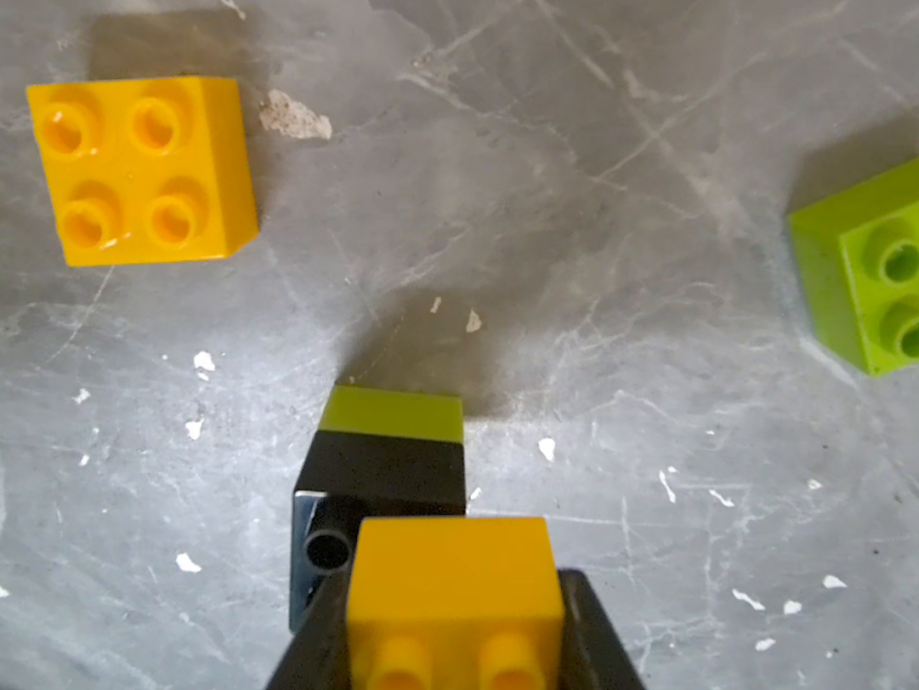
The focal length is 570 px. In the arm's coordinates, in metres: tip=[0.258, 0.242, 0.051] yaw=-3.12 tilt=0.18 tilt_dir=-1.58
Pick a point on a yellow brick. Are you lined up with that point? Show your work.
Yellow brick: at (140, 143)
Where the gripper would land: (450, 603)
Error right in the image ≈ -0.054 m
Error up in the image ≈ 0.068 m
Image right, in the arm's axes = (cos(yaw), sin(yaw)) = (cos(-3.12), sin(-3.12)) = (-1.000, -0.022)
Image up, in the arm's axes = (-sin(yaw), cos(yaw)) = (0.022, -1.000)
Move = error right × image right + error up × image up = -0.054 × (-1.000, -0.022) + 0.068 × (0.022, -1.000) = (0.055, -0.067) m
Target = tip + move = (0.258, 0.242) + (0.055, -0.067) = (0.313, 0.175) m
Length of the move = √(0.055² + (-0.067)²) = 0.087 m
Lined up (within 0.02 m)? 0.087 ≥ 0.02, so no
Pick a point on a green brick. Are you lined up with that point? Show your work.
Green brick: at (905, 257)
Where the gripper would land: (450, 603)
Error right in the image ≈ 0.088 m
Error up in the image ≈ 0.048 m
Image right, in the arm's axes = (cos(yaw), sin(yaw)) = (cos(-3.12), sin(-3.12)) = (-1.000, -0.022)
Image up, in the arm's axes = (-sin(yaw), cos(yaw)) = (0.022, -1.000)
Move = error right × image right + error up × image up = 0.088 × (-1.000, -0.022) + 0.048 × (0.022, -1.000) = (-0.087, -0.050) m
Target = tip + move = (0.258, 0.242) + (-0.087, -0.050) = (0.171, 0.192) m
Length of the move = √((-0.087)² + (-0.050)²) = 0.100 m
Lined up (within 0.02 m)? 0.100 ≥ 0.02, so no
